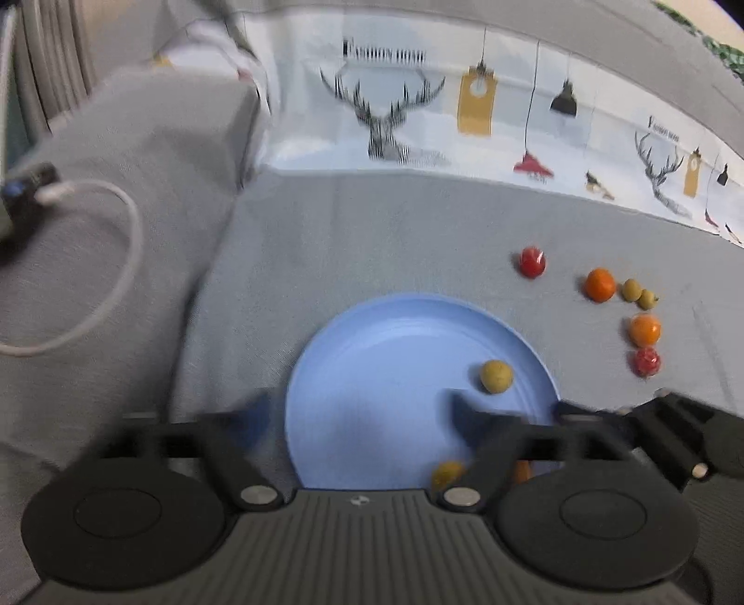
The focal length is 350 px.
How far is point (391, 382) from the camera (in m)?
0.249
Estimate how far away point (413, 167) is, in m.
0.458
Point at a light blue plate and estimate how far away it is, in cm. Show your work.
Pixel: (381, 372)
Opposite edges: (358, 304), (443, 462)
Span in the image = sqrt((443 - 358)^2 + (462 - 304)^2) = 179 px
Real span: about 13.1 cm
Distance from the camera = focal length * real span / span in the image = 350 * 13.1 / 179 = 25.6 cm
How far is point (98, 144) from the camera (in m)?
0.168
